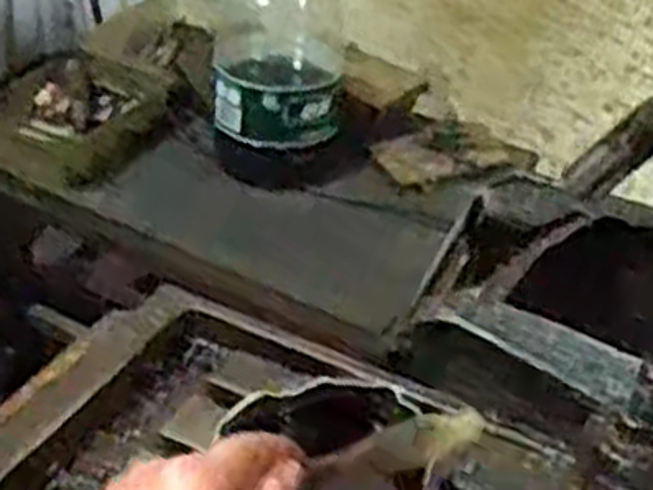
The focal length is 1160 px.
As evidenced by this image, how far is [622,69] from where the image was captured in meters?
1.753

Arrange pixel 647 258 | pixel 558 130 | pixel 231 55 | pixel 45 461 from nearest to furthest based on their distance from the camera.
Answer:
pixel 45 461
pixel 647 258
pixel 231 55
pixel 558 130

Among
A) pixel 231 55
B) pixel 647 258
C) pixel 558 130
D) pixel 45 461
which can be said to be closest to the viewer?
pixel 45 461

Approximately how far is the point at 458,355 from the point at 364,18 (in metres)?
1.324

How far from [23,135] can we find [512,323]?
1.097 m

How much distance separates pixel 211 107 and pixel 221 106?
0.080 m

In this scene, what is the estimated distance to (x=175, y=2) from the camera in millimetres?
1906

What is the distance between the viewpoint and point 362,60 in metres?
1.663

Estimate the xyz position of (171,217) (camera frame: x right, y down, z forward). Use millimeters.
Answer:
(-223, -39, 1673)

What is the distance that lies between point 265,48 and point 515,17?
0.476 metres

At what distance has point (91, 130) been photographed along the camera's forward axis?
1663mm

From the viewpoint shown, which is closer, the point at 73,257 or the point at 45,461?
the point at 45,461

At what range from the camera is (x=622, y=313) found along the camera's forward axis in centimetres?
91.3

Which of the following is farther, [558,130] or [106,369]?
[558,130]

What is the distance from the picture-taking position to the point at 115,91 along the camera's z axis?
1.672 metres

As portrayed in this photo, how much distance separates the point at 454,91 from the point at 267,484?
5.068ft

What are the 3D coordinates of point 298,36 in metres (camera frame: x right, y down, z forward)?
(-0.037, -0.277, 1.561)

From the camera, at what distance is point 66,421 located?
65.2 cm

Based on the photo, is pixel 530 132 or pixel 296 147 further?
pixel 530 132

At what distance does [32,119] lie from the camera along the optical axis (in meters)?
1.653

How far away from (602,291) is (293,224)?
2.547ft

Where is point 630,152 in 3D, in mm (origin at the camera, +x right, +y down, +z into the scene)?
(104, -32, 400)

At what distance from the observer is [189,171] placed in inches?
65.23
